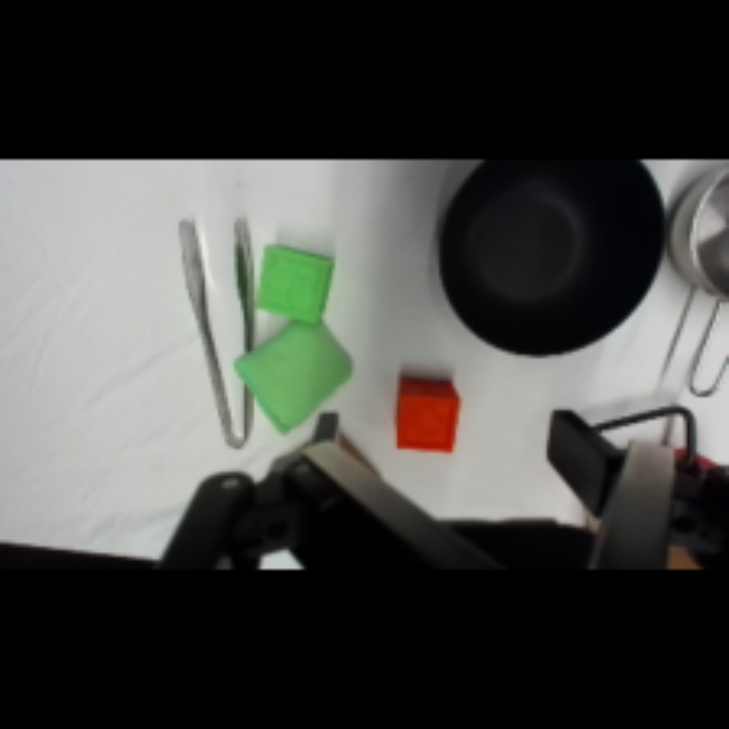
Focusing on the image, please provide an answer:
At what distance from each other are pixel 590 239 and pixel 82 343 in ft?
1.730

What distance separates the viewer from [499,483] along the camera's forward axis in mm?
449

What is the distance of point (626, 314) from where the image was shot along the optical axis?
0.335 meters

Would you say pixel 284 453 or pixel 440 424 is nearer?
pixel 440 424

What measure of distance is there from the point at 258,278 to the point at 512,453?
332 millimetres

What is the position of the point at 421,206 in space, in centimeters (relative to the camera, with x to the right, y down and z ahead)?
(5.2, -15.5, 37.3)

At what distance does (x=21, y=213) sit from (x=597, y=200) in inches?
21.67

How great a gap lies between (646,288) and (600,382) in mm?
119

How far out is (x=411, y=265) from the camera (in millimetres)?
388

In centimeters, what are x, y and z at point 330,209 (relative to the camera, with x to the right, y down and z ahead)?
(-3.4, -15.4, 37.7)

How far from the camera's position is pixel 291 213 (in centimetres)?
38.0

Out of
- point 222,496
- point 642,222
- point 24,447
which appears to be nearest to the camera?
point 222,496

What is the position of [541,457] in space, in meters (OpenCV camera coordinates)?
(0.196, 0.098, 0.438)

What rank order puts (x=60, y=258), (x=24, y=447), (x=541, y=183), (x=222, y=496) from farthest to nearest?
(x=24, y=447)
(x=60, y=258)
(x=541, y=183)
(x=222, y=496)

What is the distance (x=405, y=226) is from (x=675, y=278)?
0.874 ft

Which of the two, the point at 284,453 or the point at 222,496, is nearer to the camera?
the point at 222,496

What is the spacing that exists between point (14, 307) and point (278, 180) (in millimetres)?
316

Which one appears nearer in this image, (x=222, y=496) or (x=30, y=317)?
(x=222, y=496)

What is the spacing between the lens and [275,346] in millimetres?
373

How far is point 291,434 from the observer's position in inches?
17.44

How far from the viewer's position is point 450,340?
40.8cm

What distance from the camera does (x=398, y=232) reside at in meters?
0.380

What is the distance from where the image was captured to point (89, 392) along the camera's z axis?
0.441 metres
